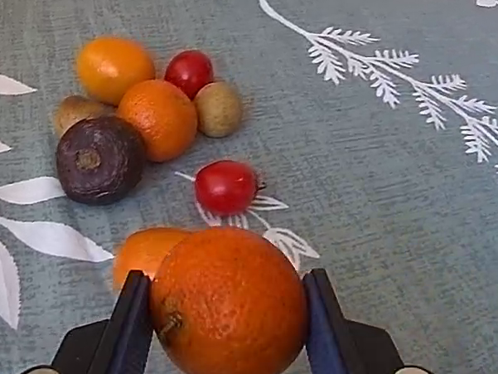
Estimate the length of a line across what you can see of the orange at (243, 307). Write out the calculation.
Actual size ≈ 3.3 cm
Edge pixels: (151, 307), (306, 307)
Apparent size = 306 − 151 = 155 px
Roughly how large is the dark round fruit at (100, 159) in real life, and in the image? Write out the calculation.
Actual size ≈ 3.9 cm
Edge pixels: (100, 117), (100, 204)
Apparent size = 204 − 117 = 87 px
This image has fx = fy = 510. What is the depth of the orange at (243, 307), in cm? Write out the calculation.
Depth = focal length × actual size / apparent size = 510 × 3.3 / 155 = 10.9 cm
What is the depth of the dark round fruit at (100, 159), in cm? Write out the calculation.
Depth = focal length × actual size / apparent size = 510 × 3.9 / 87 = 22.9 cm
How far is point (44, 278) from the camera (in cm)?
19.7
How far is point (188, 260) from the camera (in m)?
0.11
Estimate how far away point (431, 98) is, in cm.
33.5
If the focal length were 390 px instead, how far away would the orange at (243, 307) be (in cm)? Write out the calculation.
Depth = focal length × actual size / apparent size = 390 × 3.3 / 155 = 8.3 cm
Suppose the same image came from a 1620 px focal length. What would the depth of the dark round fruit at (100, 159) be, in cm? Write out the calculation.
Depth = focal length × actual size / apparent size = 1620 × 3.9 / 87 = 72.6 cm
